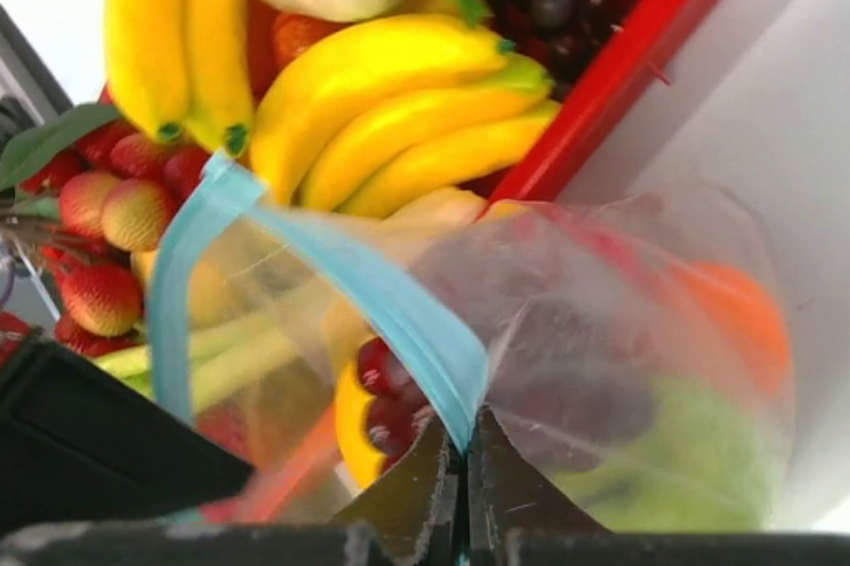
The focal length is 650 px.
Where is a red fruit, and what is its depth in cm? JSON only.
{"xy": [101, 293], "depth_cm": 33.9}
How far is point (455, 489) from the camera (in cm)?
10.0
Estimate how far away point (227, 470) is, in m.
0.22
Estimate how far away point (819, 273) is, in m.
0.30
